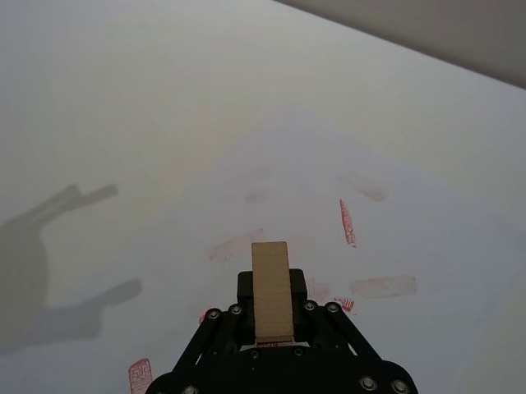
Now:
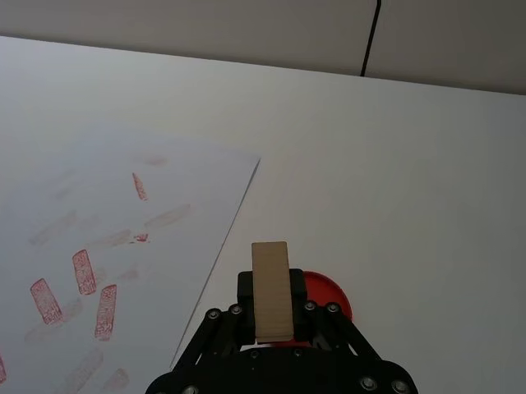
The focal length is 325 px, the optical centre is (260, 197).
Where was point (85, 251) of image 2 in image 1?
hidden
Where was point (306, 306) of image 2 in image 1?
on the gripper
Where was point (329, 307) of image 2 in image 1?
on the gripper
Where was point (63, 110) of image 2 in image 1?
[255, 85]
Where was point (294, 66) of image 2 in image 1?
out of view
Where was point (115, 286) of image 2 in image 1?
hidden
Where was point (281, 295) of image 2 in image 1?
moved
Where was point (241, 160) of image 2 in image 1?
[481, 234]
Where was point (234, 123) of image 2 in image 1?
[475, 173]
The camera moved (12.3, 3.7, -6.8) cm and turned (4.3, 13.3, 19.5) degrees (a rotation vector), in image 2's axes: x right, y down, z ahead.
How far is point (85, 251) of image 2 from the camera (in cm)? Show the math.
Same point in image 1: hidden, so can't triangulate
Depth by eye ≈ 27.2 cm
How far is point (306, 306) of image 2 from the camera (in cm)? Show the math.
Same point in image 1: it moves with the camera, so can't triangulate
Depth by eye ≈ 15.2 cm
